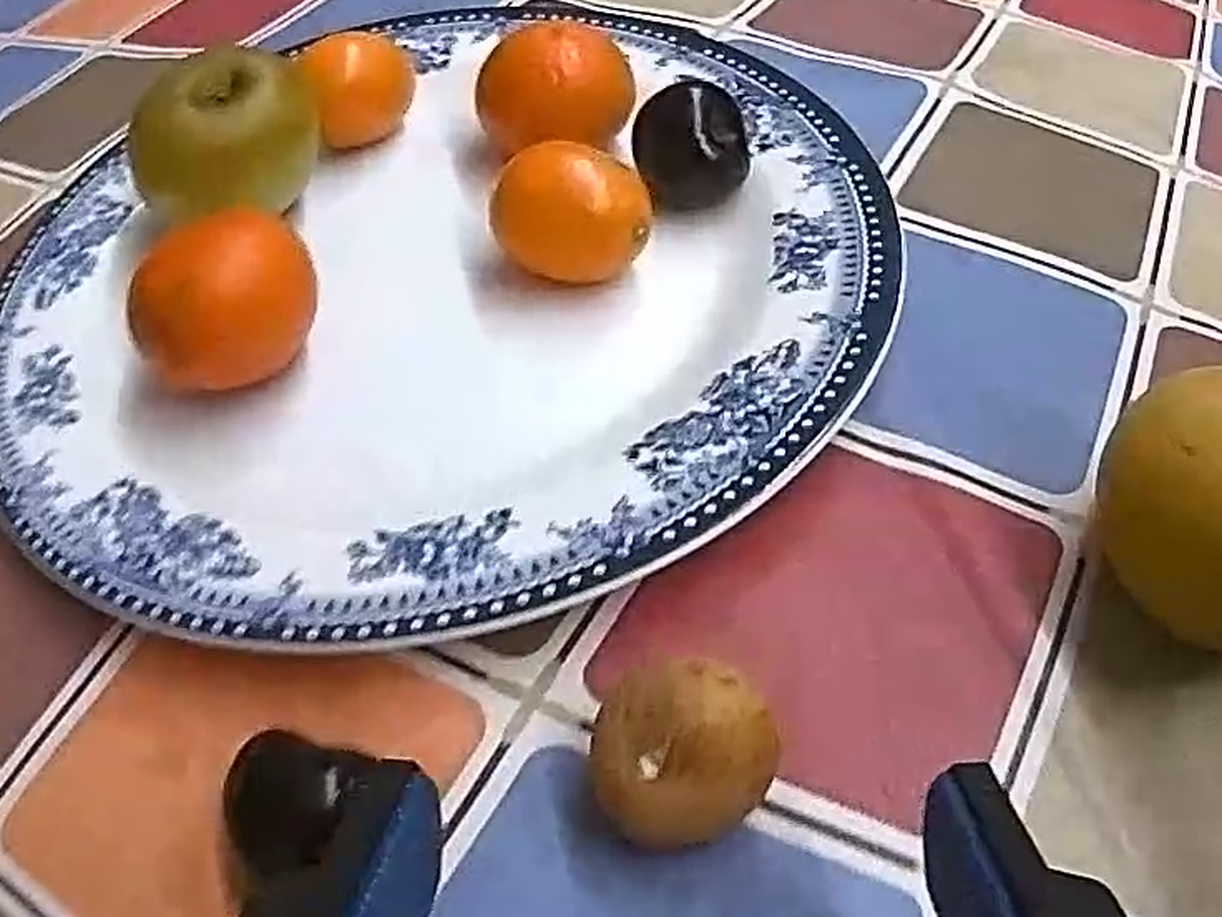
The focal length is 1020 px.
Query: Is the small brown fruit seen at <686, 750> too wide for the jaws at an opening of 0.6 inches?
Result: Yes.
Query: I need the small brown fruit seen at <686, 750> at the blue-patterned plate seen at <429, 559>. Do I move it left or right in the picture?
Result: Left.
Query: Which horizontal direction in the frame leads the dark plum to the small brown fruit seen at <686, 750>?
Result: Right.
